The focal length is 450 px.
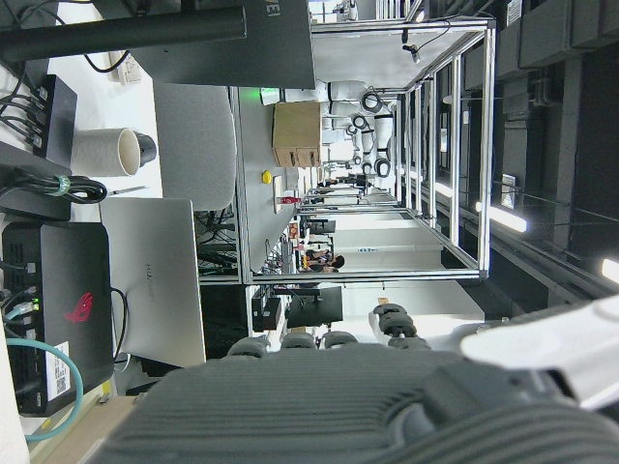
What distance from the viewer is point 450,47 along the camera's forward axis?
8.290ft

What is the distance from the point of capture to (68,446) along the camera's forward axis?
70.3 centimetres

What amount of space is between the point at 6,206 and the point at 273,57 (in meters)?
0.457

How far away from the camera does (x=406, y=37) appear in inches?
81.52

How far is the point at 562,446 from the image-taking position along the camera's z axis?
0.067 m

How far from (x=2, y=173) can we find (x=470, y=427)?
664mm

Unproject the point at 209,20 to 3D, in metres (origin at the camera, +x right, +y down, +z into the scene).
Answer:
(-0.132, -0.280, 0.584)

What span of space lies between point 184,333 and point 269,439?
817 millimetres

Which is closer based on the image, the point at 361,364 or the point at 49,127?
the point at 361,364

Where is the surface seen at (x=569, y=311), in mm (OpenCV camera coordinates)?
(81, 24, 140)

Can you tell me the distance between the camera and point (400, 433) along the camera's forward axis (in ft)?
0.285

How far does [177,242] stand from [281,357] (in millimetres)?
743

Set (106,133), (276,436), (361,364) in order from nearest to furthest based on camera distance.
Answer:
(276,436) < (361,364) < (106,133)

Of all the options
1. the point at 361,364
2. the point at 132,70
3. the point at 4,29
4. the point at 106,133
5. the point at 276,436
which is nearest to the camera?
the point at 276,436

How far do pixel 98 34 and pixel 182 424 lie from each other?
64.5 cm

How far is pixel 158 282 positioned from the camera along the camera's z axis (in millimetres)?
851

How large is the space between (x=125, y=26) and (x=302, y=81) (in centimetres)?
31.5

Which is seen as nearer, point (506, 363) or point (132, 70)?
point (506, 363)

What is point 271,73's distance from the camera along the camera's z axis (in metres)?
0.781

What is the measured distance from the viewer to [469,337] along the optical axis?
0.429ft

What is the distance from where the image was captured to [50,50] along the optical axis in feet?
2.009

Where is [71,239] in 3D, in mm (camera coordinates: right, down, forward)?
(-379, 6, 709)
